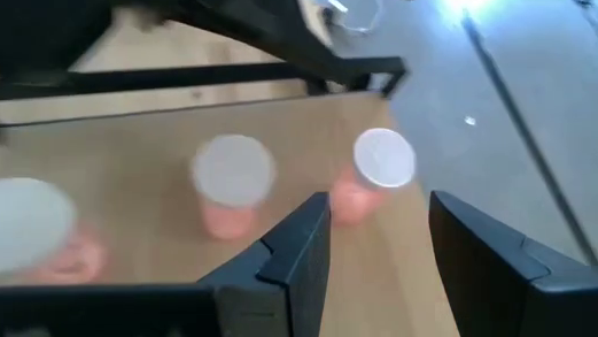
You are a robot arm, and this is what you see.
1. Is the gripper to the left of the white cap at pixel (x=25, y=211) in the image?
no
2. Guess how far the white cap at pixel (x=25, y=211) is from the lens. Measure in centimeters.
10.3 cm
